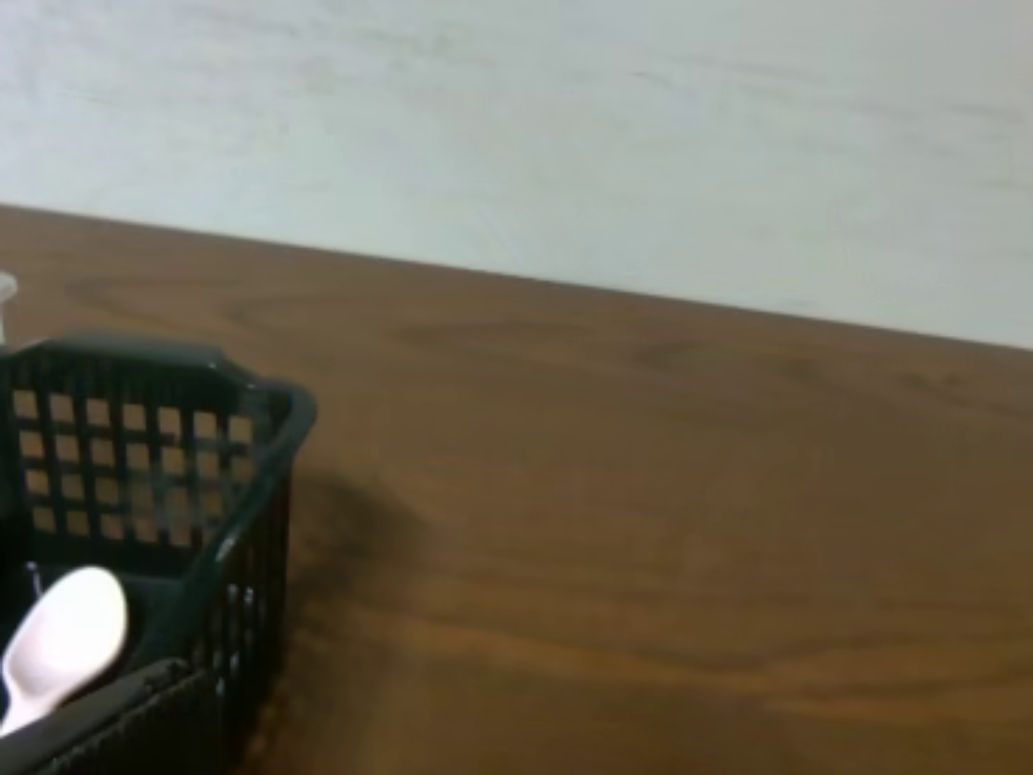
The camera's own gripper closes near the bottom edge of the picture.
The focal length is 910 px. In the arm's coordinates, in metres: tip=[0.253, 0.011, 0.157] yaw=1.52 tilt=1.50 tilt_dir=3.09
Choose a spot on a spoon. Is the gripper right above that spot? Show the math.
Spoon: at (65, 644)
Spot straight below the gripper: below the image
Offset right in the image: about -0.175 m
Offset up in the image: about 0.148 m
Image right, in the arm's axes = (cos(yaw), sin(yaw)) = (cos(1.52), sin(1.52)) = (0.051, 0.999)
Image up, in the arm's axes = (-sin(yaw), cos(yaw)) = (-0.999, 0.051)
Move = offset right * image right + offset up * image up = -0.175 * (0.051, 0.999) + 0.148 * (-0.999, 0.051) = (-0.157, -0.167) m
Goal = tip + move = (0.253, 0.011) + (-0.157, -0.167) = (0.096, -0.156) m
Length of the move = sqrt((-0.157)^2 + (-0.167)^2) = 0.229 m
Lined up (within 0.02 m)? 0.229 >= 0.02, so no
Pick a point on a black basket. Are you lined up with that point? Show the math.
Black basket: at (46, 459)
Spot straight below the gripper: below the image
Offset right in the image: about -0.199 m
Offset up in the image: about 0.195 m
Image right, in the arm's axes = (cos(yaw), sin(yaw)) = (cos(1.52), sin(1.52)) = (0.051, 0.999)
Image up, in the arm's axes = (-sin(yaw), cos(yaw)) = (-0.999, 0.051)
Move = offset right * image right + offset up * image up = -0.199 * (0.051, 0.999) + 0.195 * (-0.999, 0.051) = (-0.205, -0.189) m
Goal = tip + move = (0.253, 0.011) + (-0.205, -0.189) = (0.048, -0.178) m
Length of the move = sqrt((-0.205)^2 + (-0.189)^2) = 0.279 m
Lined up (within 0.02 m)? 0.279 >= 0.02, so no
